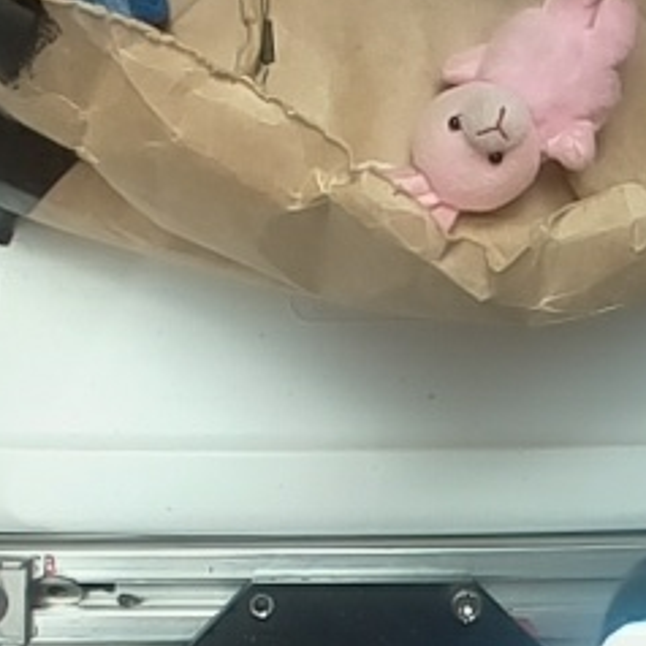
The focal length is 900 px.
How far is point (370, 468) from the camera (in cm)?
27.5
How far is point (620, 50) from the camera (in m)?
0.25
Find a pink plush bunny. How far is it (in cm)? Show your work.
Pixel: (530, 99)
Edge pixels: (482, 48), (578, 169)
Apparent size = sqrt((578 - 482)**2 + (169 - 48)**2) = 154 px
Actual size ~ 4.6 cm
Depth = focal length * actual size / apparent size = 900 * 4.6 / 154 = 26.9 cm
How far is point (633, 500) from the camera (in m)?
0.27
